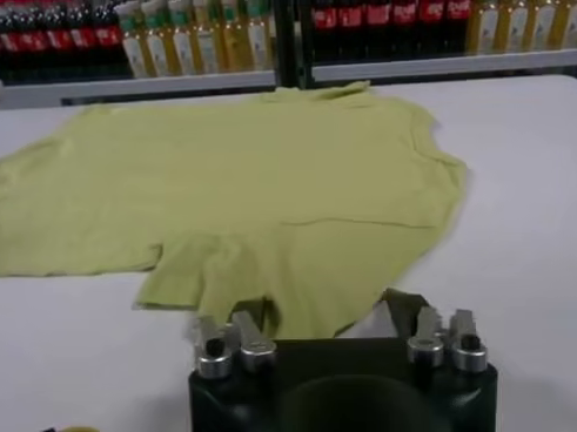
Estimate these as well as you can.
Which is nearer to the camera, would you say: point (92, 125) or point (28, 268)? Reply in plain English.
Measured from the camera, the closer of point (92, 125) and point (28, 268) is point (28, 268).
Depth to point (354, 210), please. Answer in inches. A rough figure will do. Reply in plain English.
The z-distance from the camera to point (354, 210) is 13 in.
I want to know how far point (42, 356) is from the camera. Answer in inches. A rough figure will do. Reply in plain English.
The photo places point (42, 356) at a depth of 9 in.
In terms of depth, which comes first from the camera: point (56, 183) or point (377, 116)? Reply in plain English.
In the depth comparison of point (56, 183) and point (377, 116), the closer one is point (56, 183).
How far into the scene is point (192, 249), counting from the camera, in inches? A rough figure will do. Reply in plain English.
From the look of it, point (192, 249) is 11 in from the camera.
Tell me the distance between point (56, 183) and point (92, 125). Answer in inches. A rough figure will do. Reply in plain English.
The distance from point (56, 183) to point (92, 125) is 8 in.
How far is point (192, 249) from point (377, 116), in inches? A rough figure will do. Reply in plain English.
Point (377, 116) lies at a distance from point (192, 249) of about 13 in.
